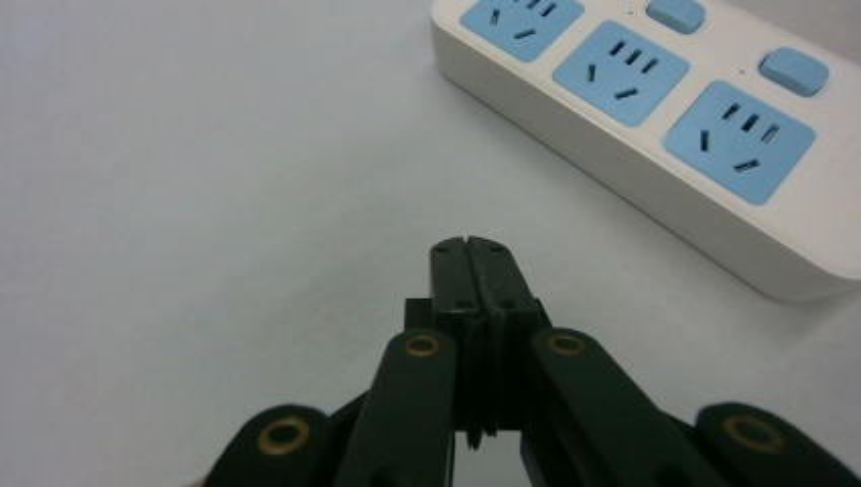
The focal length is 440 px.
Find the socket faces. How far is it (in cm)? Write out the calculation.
Position in the image: (740, 143)
Edges: (690, 108), (789, 171)
Span in the image = √((789 - 690)² + (171 - 108)²) = 117 px
Real span ≈ 3.4 cm
Depth = focal length · real span / span in the image = 440 · 3.4 / 117 = 12.8 cm
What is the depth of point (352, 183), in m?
0.177
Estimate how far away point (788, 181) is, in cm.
12.9
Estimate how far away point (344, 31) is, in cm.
20.6
